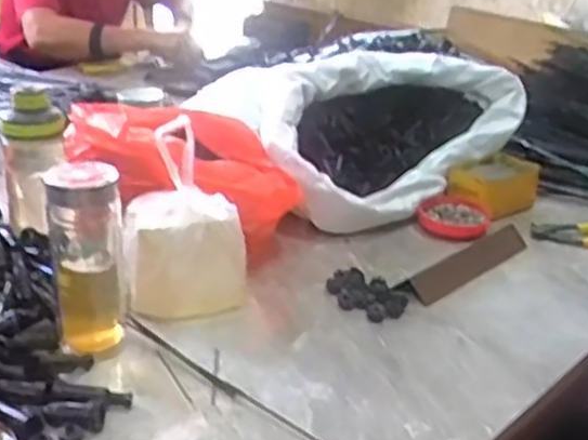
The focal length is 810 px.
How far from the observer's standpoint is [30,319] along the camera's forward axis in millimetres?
740

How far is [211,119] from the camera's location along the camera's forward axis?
3.303 ft

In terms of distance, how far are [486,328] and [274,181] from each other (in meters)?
0.279

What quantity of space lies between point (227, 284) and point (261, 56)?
98.4 centimetres

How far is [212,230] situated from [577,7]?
2262mm

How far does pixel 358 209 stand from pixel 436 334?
8.00 inches

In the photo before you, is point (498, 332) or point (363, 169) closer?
point (498, 332)

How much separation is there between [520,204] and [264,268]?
0.411 meters

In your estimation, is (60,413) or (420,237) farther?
(420,237)

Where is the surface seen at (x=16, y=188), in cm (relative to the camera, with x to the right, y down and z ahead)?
(-29.8, -3.4, 86.0)

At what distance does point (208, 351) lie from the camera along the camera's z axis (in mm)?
758

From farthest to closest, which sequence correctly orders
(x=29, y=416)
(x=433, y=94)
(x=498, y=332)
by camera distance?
(x=433, y=94) → (x=498, y=332) → (x=29, y=416)

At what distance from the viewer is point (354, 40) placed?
1.491 m

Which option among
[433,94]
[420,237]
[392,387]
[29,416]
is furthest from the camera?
[433,94]

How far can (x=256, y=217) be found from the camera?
88.1 centimetres

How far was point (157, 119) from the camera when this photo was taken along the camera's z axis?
3.152 ft

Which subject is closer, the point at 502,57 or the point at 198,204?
the point at 198,204

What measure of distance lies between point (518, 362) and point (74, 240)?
0.439 metres

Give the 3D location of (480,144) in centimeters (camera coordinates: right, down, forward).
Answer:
(24.9, -10.2, 109.5)

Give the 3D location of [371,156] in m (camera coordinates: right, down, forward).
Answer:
(0.104, -0.086, 1.090)

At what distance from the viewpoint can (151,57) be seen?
160.1 cm

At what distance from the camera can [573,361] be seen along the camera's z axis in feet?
2.585

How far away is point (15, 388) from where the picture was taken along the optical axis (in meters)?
0.671
